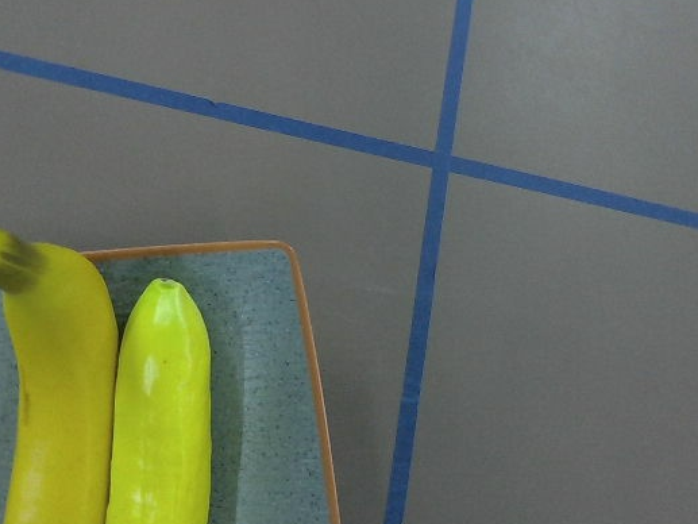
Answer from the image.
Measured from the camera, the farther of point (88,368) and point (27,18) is point (27,18).
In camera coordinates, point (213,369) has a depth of 27.4 cm.
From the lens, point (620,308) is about 37.4 cm away.
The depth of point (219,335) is 27.6 cm.
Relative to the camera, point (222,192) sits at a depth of 33.8 cm.
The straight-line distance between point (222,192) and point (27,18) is 14.1 cm.
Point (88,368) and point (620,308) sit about 29.4 cm from each other.
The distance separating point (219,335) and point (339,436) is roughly 9.4 cm.
